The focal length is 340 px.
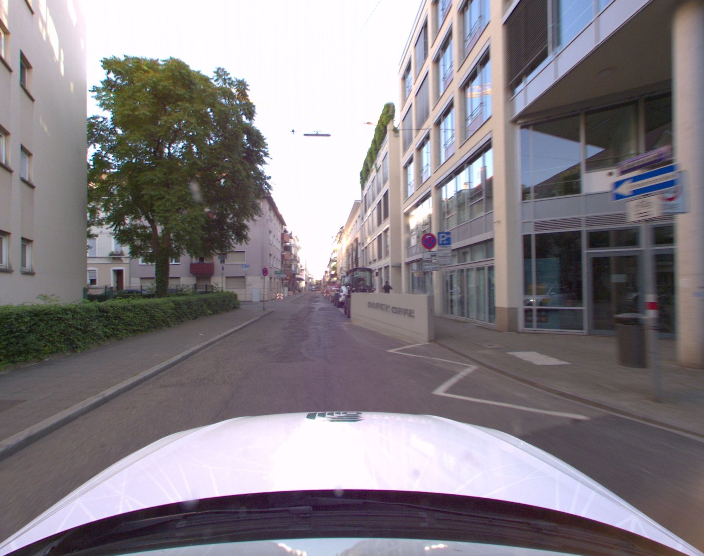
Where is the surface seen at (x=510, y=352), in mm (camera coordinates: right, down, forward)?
(3459, 1615, 7735)

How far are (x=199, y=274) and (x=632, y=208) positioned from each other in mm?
37412

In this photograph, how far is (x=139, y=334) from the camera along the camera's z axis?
10415 millimetres

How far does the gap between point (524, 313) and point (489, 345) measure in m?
3.23

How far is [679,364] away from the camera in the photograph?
21.0 feet

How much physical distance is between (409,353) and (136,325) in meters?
8.48

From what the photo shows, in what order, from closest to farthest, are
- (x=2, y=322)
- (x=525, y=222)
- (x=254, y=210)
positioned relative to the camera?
(x=2, y=322) < (x=525, y=222) < (x=254, y=210)

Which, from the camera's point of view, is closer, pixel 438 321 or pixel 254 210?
pixel 438 321

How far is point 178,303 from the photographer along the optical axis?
13603 mm

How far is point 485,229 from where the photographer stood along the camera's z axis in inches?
503

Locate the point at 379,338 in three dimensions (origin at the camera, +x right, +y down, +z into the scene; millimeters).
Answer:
(753, 1715, 9876)

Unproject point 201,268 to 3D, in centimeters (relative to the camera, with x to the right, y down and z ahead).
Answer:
(-1623, -101, 3543)

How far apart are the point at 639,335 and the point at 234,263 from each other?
3438cm

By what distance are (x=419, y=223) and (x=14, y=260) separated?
18870mm

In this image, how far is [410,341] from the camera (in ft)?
30.7

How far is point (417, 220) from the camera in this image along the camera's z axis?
21.5 metres

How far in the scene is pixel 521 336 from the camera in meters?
9.56

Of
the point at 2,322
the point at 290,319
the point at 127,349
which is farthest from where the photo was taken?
the point at 290,319

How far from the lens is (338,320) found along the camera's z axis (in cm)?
1479

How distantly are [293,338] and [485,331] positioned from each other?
19.0 ft

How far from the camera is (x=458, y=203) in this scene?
15.3 meters

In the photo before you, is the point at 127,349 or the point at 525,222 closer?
the point at 127,349

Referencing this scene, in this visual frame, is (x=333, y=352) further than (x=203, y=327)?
No
